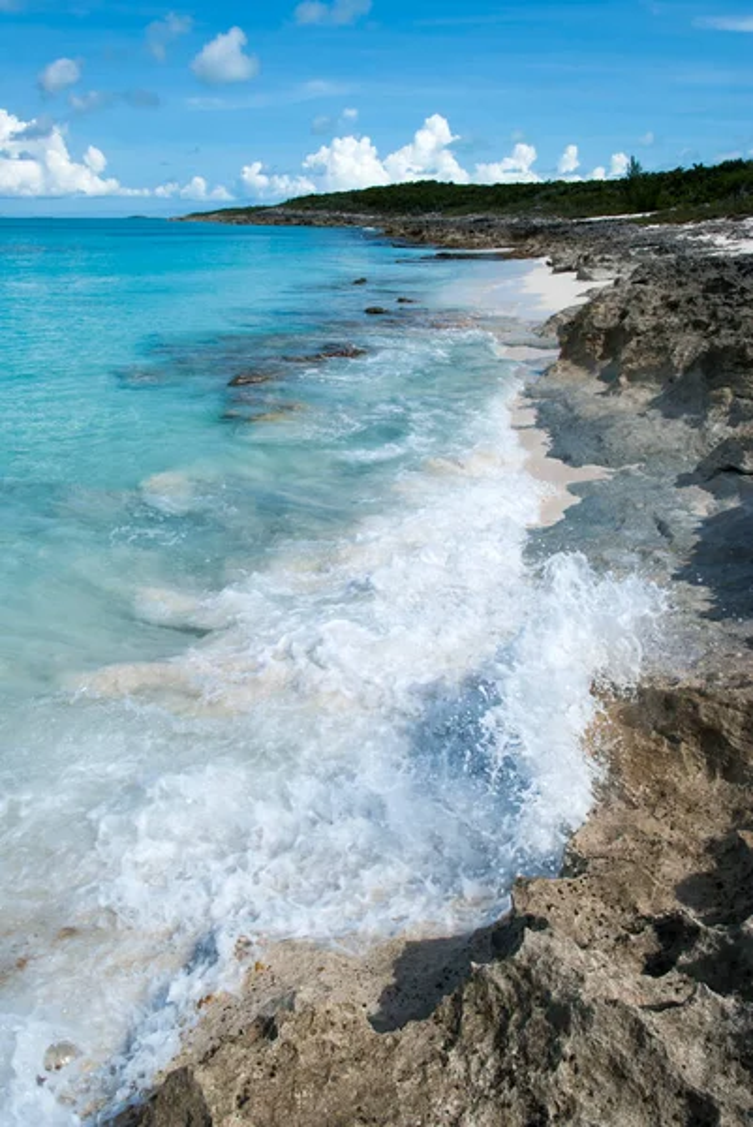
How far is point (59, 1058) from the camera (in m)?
3.094
